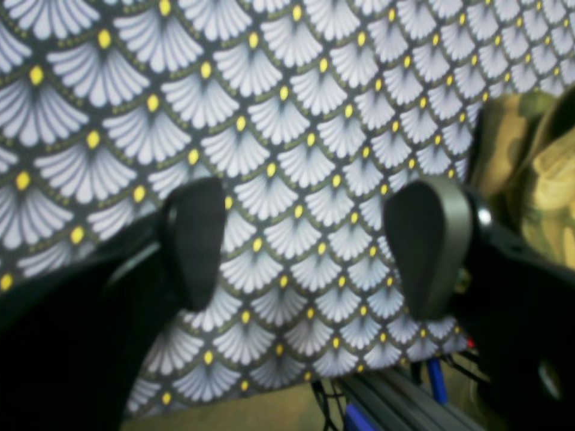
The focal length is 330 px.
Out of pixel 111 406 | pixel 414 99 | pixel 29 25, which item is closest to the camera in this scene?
pixel 111 406

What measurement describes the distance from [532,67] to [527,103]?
67 millimetres

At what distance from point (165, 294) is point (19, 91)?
10.1cm

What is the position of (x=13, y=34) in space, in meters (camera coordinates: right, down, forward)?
(-0.099, -0.065, 0.125)

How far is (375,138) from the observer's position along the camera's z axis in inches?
7.46

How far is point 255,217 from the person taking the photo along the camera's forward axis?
167 millimetres

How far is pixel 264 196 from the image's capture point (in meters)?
0.17

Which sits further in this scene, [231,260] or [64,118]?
[231,260]

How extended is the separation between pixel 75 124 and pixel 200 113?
4.8 centimetres

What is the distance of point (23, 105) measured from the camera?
5.06 inches

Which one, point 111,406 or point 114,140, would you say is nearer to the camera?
point 111,406

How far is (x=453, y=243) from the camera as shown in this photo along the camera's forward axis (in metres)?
0.07

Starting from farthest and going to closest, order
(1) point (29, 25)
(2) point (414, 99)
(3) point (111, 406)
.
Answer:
1. (2) point (414, 99)
2. (1) point (29, 25)
3. (3) point (111, 406)

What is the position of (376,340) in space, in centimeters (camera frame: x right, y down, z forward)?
(5.9, 8.3, 21.0)

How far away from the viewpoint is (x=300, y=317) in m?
0.18

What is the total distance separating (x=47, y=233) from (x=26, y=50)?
0.07 metres

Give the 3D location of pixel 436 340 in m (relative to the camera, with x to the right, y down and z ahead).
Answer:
(0.113, 0.094, 0.235)

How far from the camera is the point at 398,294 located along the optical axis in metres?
0.21

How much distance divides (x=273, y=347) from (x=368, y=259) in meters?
0.08

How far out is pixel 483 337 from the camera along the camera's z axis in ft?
0.25

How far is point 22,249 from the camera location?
13.4 cm

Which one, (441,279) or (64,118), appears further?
(64,118)

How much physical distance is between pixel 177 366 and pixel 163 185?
0.288ft
